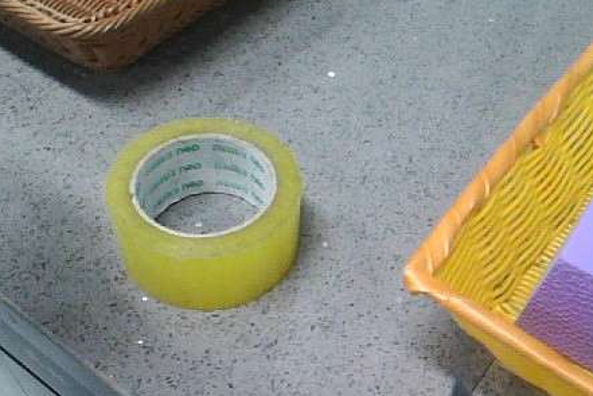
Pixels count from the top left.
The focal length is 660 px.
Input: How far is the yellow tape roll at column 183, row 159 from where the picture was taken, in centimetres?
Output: 40.7 cm
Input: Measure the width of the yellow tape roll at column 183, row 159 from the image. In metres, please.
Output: 0.102 m
